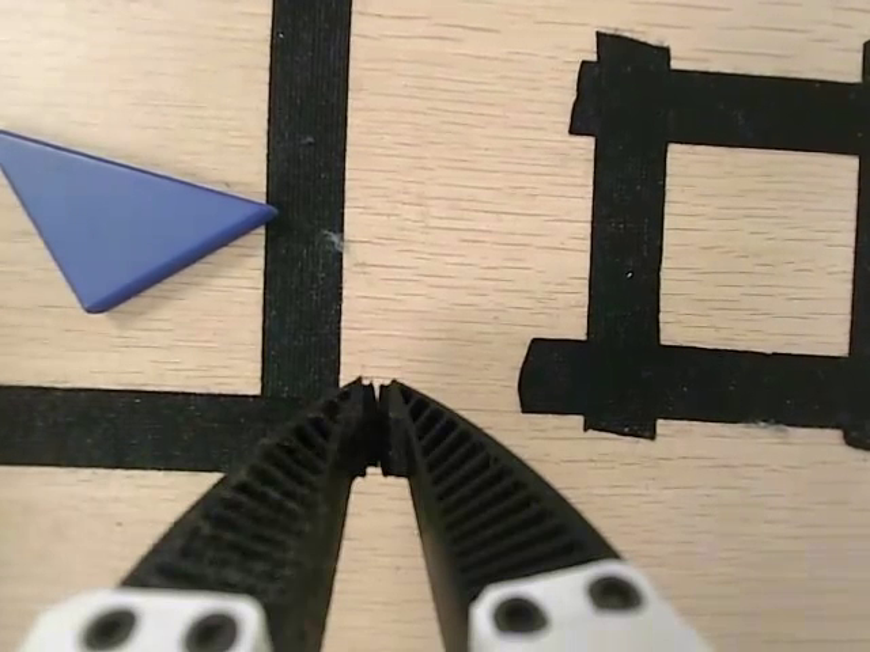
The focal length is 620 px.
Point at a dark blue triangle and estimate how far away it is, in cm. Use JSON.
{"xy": [124, 224], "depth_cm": 13.7}
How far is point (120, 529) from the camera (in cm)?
14.5
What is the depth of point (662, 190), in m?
0.155
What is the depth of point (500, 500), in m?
0.097
